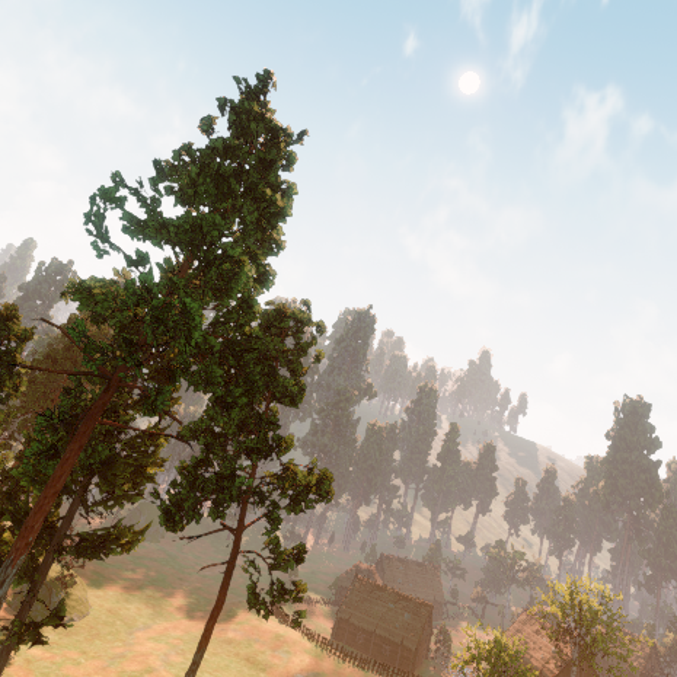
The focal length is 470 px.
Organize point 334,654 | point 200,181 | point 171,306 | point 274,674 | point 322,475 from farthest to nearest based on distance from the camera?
1. point 334,654
2. point 274,674
3. point 322,475
4. point 200,181
5. point 171,306

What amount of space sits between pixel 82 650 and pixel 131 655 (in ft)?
14.9

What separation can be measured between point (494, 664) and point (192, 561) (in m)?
56.6

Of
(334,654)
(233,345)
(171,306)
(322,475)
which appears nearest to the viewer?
(171,306)

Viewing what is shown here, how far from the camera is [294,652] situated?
57.6 meters

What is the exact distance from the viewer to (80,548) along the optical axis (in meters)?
35.2

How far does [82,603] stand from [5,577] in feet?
119

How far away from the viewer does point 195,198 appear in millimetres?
27625

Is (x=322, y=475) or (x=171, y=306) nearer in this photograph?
(x=171, y=306)

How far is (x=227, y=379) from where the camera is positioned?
33.8 metres

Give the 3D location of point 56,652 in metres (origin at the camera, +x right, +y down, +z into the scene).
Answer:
(-25.29, 28.05, 47.94)

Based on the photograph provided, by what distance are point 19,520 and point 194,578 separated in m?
48.3

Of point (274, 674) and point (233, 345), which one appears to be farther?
point (274, 674)

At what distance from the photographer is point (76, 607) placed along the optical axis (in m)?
55.5

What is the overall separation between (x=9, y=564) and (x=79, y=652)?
29717 mm

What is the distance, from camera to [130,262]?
2807 cm

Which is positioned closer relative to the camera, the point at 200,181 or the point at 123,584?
the point at 200,181

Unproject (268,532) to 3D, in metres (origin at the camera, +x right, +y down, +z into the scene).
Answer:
(-3.73, 10.55, 27.62)

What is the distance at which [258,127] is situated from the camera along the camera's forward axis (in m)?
31.7

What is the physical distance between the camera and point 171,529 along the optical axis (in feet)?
98.2

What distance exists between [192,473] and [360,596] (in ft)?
179

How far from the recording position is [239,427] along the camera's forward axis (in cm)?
3094

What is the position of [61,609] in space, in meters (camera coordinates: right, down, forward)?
(-16.99, 16.53, 32.55)
